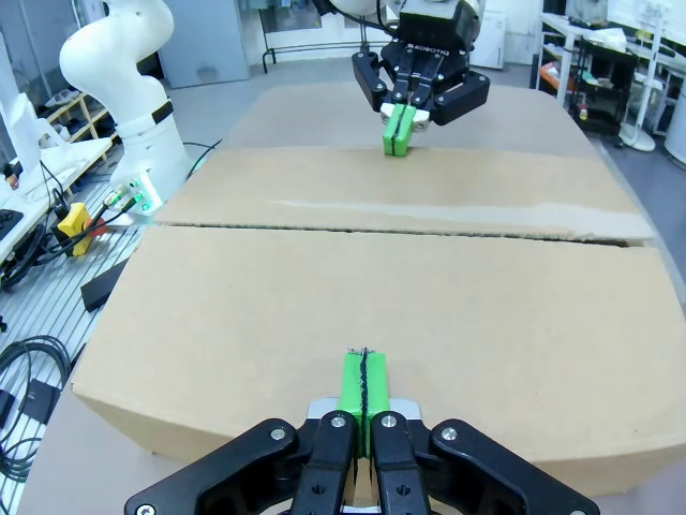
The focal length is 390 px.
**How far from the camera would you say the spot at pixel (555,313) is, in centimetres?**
17 cm

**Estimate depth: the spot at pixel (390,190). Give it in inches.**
10 in

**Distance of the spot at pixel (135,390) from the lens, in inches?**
6 in

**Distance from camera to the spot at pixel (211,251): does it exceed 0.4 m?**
no

